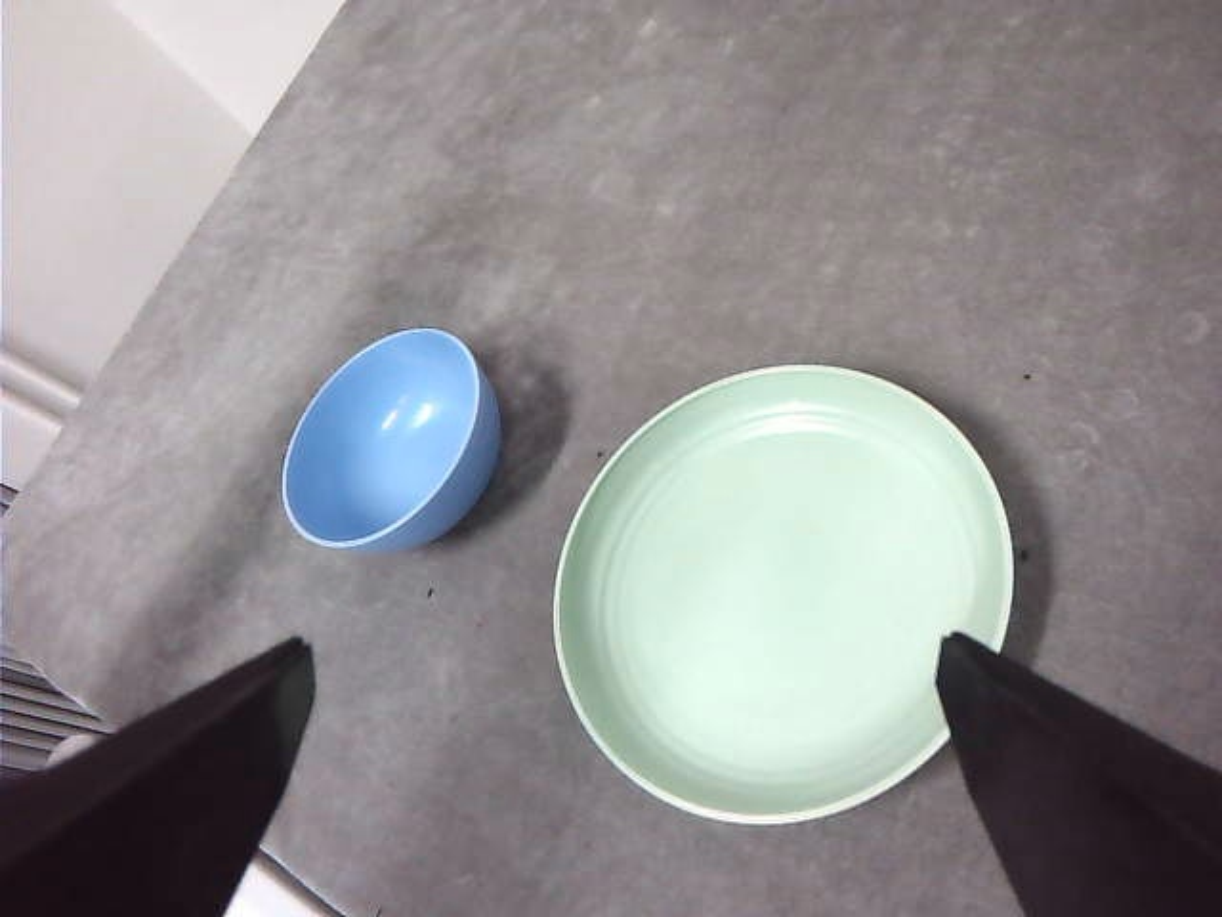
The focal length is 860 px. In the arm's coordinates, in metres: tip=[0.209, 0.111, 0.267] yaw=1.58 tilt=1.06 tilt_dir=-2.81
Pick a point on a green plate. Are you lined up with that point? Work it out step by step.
Green plate: at (783, 583)
Going straight down, the gripper lands at: (970, 892)
Offset right in the image ≈ -0.049 m
Offset up in the image ≈ 0.121 m
Image right, in the arm's axes = (cos(yaw), sin(yaw)) = (cos(1.58), sin(1.58)) = (-0.009, 1.000)
Image up, in the arm's axes = (-sin(yaw), cos(yaw)) = (-1.000, -0.009)
Move = offset right × image right + offset up × image up = -0.049 × (-0.009, 1.000) + 0.121 × (-1.000, -0.009) = (-0.121, -0.050) m
Goal = tip + move = (0.209, 0.111) + (-0.121, -0.050) = (0.088, 0.061) m
Length of the move = √((-0.121)² + (-0.050)²) = 0.131 m
Lined up (within 0.02 m)? 0.131 ≥ 0.02, so no
